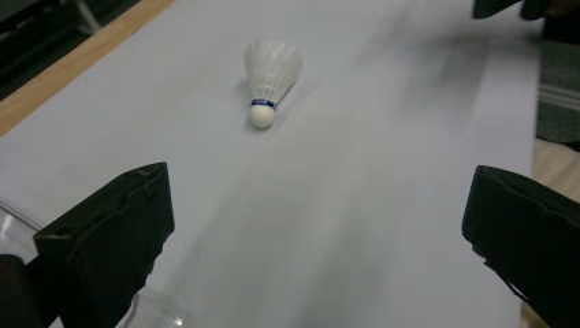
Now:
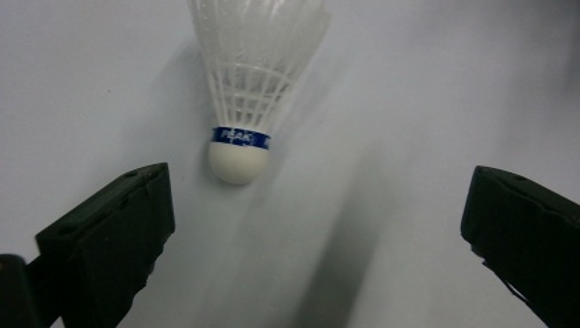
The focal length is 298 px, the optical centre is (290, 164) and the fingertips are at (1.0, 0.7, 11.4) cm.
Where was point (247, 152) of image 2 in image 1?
[264, 108]
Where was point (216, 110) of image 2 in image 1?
[253, 93]
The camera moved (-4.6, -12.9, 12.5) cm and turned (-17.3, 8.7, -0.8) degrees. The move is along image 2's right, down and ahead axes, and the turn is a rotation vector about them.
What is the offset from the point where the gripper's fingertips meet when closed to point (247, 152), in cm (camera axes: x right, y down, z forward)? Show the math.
Match in image 1: (264, 108)
Lens distortion: small
With the camera's turn undone = (264, 108) rotated by (17.3, -8.7, 0.8) degrees = (213, 2)
Parallax in y = 2 - 152 = -150 px
Pixels from centre = 2 - 164 = -162 px
Depth = (focal length · move down - pixels from centre · move ahead) / parallax = (298 · (-12.9) - (-162) · 12.5) / (-150) = (-3844.2 - (-2025)) / (-150) = -1819.2 / (-150) = 12.1 cm
Right of the camera = (x - centre x) · depth / focal length = (247 - 290) · 12.1 / 298 = -1.7 cm
Down from the camera = (y - centre y) · depth / focal length = (152 - 164) · 12.1 / 298 = -0.5 cm
From the fingertips = (right, down, depth) - fingertips = (-1.7, -0.5, 12.1) - (1.0, 0.7, 11.4) = (-2.7, -1.2, 0.7) cm
Is that point where the fingertips would close? maybe
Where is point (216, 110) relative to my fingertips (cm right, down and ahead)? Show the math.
Match in image 1: (253, 93)
Lens distortion: small
With the camera's turn undone = (253, 93) rotated by (17.3, -8.7, 0.8) degrees = (199, -19)
Parallax in y = -19 - 110 = -129 px
Pixels from centre = -19 - 164 = -183 px
Depth = (focal length · move down - pixels from centre · move ahead) / parallax = (298 · (-12.9) - (-183) · 12.5) / (-129) = (-3844.2 - (-2287.5)) / (-129) = -1556.7 / (-129) = 12.1 cm
Right of the camera = (x - centre x) · depth / focal length = (216 - 290) · 12.1 / 298 = -3.0 cm
Down from the camera = (y - centre y) · depth / focal length = (110 - 164) · 12.1 / 298 = -2.2 cm
From the fingertips = (right, down, depth) - fingertips = (-3.0, -2.2, 12.1) - (1.0, 0.7, 11.4) = (-4.0, -2.9, 0.7) cm
Is that point where the fingertips would close? no
